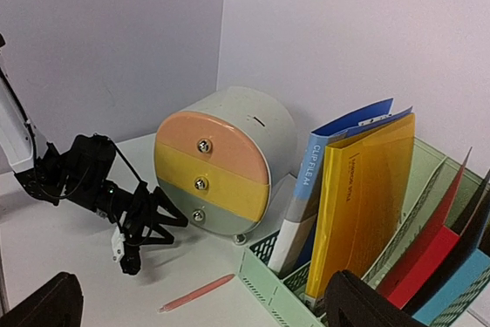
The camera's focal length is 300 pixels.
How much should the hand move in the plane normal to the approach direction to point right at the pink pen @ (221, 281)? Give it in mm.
30 millimetres to the right, 344 millimetres down.
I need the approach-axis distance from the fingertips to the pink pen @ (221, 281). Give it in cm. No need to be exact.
Around 26 centimetres.
